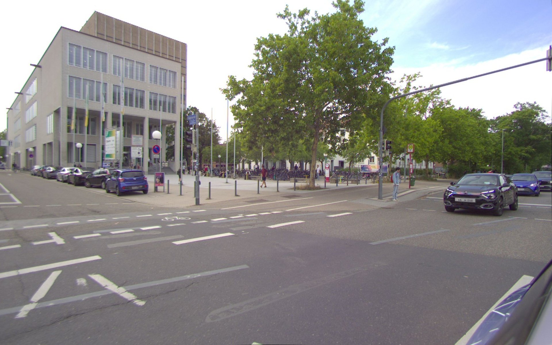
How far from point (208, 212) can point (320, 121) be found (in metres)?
13.5

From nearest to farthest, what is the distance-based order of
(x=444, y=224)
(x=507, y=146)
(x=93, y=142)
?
1. (x=444, y=224)
2. (x=93, y=142)
3. (x=507, y=146)

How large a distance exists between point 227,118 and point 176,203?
1948 cm

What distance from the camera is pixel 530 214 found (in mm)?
10339

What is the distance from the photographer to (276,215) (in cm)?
992

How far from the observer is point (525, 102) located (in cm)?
6891

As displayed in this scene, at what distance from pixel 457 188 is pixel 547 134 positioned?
70.0 metres

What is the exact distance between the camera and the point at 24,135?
2563 inches

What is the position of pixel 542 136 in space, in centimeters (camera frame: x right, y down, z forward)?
(5619, -661, 5940)

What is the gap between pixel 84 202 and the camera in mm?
13098

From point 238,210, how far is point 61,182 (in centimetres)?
2445

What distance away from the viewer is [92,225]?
7541 mm

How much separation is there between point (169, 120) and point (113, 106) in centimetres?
888

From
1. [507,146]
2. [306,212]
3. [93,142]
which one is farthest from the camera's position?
[507,146]

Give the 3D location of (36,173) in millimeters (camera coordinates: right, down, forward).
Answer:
(-32737, 571, 39682)

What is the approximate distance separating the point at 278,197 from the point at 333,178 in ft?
50.3

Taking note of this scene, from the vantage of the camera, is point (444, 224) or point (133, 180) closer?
point (444, 224)

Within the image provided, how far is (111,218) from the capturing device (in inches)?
338

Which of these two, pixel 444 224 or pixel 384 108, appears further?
pixel 384 108

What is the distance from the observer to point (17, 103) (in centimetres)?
7660

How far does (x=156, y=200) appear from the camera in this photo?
14.2m

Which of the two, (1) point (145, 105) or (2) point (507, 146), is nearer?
(1) point (145, 105)

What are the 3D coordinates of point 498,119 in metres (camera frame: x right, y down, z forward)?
(52.36, -11.06, 66.10)
